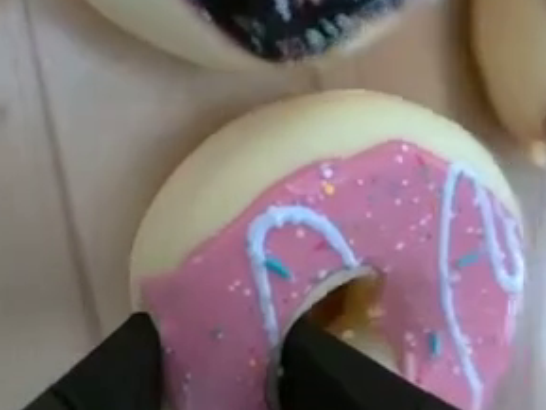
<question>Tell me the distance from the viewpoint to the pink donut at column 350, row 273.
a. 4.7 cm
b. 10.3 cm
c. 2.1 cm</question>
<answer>b.</answer>
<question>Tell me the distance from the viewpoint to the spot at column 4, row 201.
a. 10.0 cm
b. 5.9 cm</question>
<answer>a.</answer>
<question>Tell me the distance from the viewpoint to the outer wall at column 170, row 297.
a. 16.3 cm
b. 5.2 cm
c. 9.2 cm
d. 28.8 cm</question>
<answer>c.</answer>
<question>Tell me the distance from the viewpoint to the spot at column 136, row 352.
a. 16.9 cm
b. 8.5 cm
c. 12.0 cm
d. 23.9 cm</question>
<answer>b.</answer>
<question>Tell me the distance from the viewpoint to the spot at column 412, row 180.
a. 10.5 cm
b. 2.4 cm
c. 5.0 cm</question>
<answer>a.</answer>
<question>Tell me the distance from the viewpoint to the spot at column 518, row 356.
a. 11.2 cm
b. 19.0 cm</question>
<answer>b.</answer>
